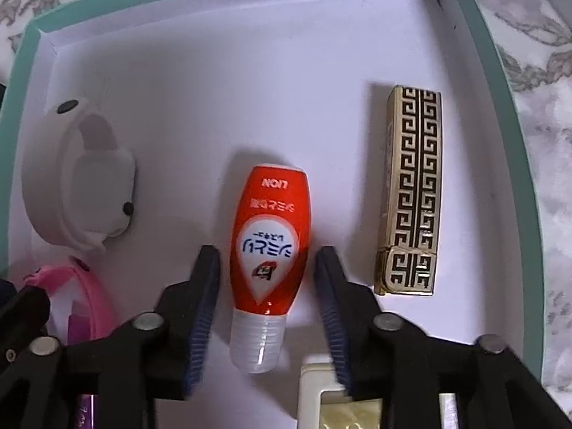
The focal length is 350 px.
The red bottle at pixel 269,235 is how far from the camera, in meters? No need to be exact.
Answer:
Around 0.12 m.
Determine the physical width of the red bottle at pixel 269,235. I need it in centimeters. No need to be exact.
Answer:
Around 3 cm.
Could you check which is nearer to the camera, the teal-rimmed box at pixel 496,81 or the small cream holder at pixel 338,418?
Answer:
The small cream holder.
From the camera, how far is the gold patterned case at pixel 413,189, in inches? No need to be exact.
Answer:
Around 5 in.
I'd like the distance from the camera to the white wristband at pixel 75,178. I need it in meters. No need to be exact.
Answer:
Around 0.12 m.
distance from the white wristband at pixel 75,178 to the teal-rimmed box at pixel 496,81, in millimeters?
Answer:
Around 170 mm.
